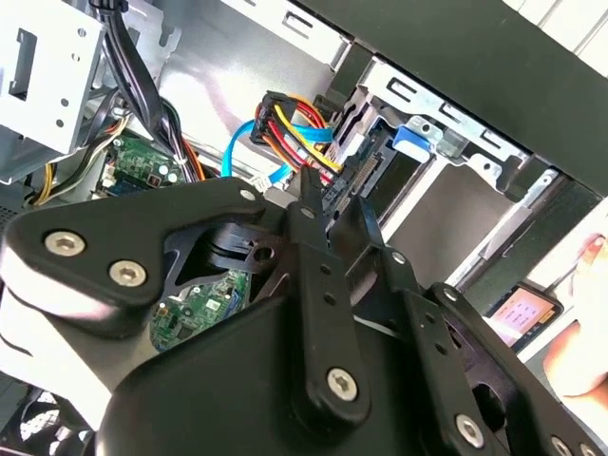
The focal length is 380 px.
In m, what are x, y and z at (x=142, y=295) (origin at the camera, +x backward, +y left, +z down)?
(-0.066, 0.028, 0.012)

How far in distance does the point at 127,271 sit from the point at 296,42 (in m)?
0.11

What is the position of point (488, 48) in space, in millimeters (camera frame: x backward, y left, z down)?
(-138, -69, -66)

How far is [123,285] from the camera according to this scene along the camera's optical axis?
0.07 m

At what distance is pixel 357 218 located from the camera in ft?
0.47

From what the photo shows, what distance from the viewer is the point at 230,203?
10.3 centimetres

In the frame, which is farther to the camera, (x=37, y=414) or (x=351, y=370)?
(x=37, y=414)

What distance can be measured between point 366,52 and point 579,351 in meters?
0.50

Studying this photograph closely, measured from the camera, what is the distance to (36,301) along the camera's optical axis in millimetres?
64

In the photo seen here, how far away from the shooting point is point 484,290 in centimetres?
18.8

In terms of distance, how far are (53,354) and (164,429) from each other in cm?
2.8

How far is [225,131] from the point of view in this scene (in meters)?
0.33

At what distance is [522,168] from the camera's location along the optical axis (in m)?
0.16

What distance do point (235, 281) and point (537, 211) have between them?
0.28 m

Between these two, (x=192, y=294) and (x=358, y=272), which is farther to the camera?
(x=192, y=294)

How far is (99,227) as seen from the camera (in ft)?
0.24

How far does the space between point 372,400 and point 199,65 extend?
0.30 m

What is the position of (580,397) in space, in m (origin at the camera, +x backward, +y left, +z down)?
(-0.528, -0.395, 0.244)

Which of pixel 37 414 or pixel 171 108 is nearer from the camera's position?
pixel 171 108

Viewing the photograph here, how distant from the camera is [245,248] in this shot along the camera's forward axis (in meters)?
0.11

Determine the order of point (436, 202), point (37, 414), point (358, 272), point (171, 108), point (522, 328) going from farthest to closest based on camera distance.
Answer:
point (522, 328)
point (37, 414)
point (436, 202)
point (171, 108)
point (358, 272)

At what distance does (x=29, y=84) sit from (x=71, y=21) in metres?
0.03

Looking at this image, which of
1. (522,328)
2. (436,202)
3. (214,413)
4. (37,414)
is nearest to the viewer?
(214,413)
